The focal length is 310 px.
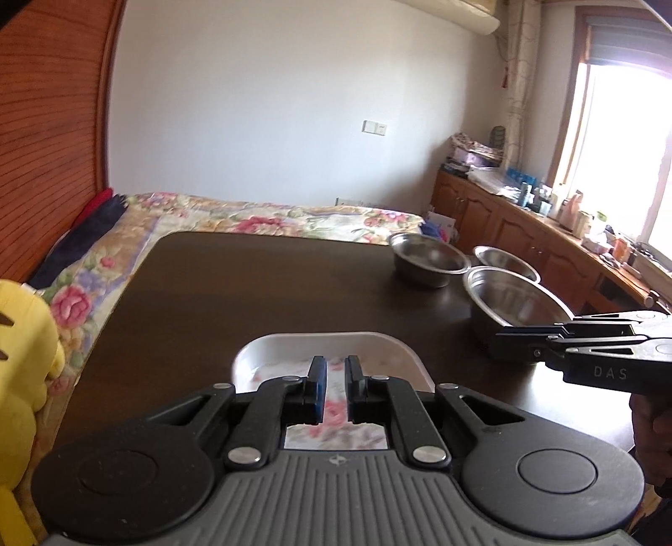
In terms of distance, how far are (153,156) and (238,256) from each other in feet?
6.313

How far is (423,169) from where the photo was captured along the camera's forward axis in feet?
7.226

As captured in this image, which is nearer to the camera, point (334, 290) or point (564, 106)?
point (334, 290)

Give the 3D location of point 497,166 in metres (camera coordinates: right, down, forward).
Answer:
(1.151, -0.926, 1.957)

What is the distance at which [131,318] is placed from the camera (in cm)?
27.2

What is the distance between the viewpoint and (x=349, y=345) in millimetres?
273

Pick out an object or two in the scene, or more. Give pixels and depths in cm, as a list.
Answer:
- white floral-print tray [261,357]: 24.4 cm

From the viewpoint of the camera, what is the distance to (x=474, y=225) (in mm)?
1872

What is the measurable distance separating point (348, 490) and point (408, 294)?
15.04 inches

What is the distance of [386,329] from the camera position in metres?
0.343

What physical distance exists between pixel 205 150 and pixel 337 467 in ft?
7.206

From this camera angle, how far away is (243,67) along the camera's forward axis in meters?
1.546

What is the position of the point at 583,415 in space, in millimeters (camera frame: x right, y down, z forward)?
(283, 143, 262)

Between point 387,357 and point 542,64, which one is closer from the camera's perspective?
point 387,357

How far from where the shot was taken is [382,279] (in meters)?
0.441

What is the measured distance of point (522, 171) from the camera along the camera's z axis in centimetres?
182.7

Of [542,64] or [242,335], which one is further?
[542,64]

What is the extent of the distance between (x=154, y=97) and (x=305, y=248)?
1964 mm
